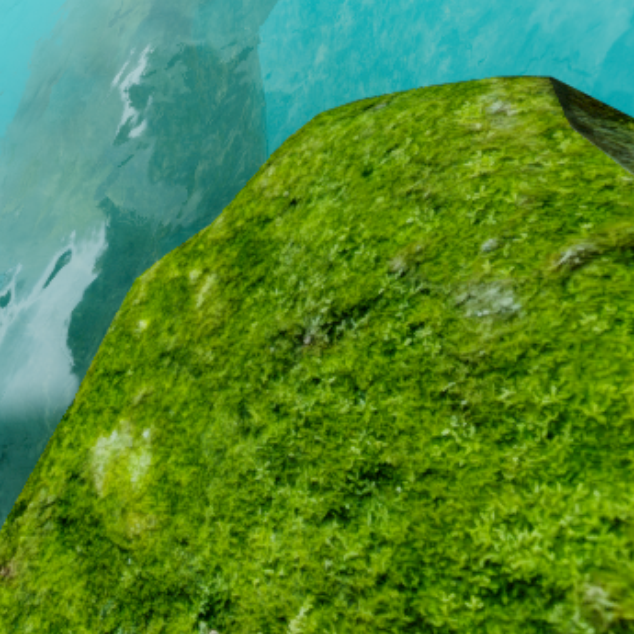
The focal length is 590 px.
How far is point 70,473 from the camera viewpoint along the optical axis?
1601 mm

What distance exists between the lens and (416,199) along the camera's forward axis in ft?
3.81

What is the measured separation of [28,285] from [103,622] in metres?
23.0

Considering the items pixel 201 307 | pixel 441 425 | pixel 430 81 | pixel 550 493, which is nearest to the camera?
pixel 550 493

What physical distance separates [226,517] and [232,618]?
0.18 meters

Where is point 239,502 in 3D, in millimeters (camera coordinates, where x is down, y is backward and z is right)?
(377, -1218, -162)

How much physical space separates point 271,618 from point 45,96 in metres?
29.6

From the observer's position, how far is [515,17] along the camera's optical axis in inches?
268

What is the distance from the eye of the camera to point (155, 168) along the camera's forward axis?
72.7ft

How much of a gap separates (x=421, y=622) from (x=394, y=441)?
28 centimetres

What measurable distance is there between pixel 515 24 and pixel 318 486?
23.5ft

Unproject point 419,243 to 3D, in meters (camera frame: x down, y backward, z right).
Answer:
(-0.14, -1.13, 0.19)

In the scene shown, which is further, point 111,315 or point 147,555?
point 111,315

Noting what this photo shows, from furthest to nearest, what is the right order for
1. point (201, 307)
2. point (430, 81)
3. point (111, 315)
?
point (111, 315) > point (430, 81) > point (201, 307)

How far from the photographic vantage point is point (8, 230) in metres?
23.1

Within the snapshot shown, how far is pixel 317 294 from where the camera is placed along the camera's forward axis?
1.25 m

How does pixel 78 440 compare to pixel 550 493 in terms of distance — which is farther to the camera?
pixel 78 440

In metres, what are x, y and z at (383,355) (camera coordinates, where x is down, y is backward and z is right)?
(0.07, -1.12, 0.12)

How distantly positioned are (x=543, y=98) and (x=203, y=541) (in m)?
1.13

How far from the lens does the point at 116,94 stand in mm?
22135

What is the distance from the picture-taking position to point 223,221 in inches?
60.6

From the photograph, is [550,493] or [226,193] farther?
[226,193]

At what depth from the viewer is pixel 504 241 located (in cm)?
102
